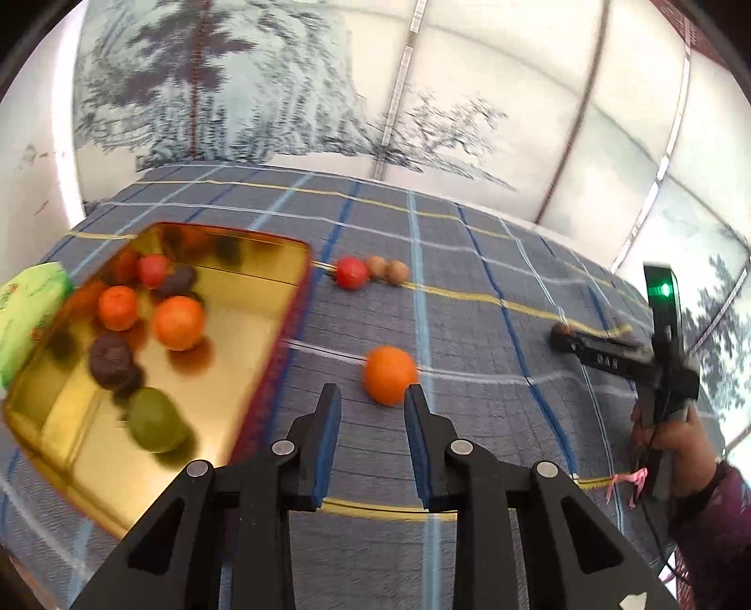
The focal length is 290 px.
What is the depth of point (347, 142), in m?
0.615
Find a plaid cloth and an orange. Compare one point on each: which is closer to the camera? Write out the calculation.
Plaid cloth: at (479, 310), depth ≈ 29.8 cm
Orange: at (390, 376), depth ≈ 17.7 cm
Depths: 17.7 < 29.8
Closer to the camera: orange
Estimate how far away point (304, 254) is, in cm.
23.5
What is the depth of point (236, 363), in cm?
19.1
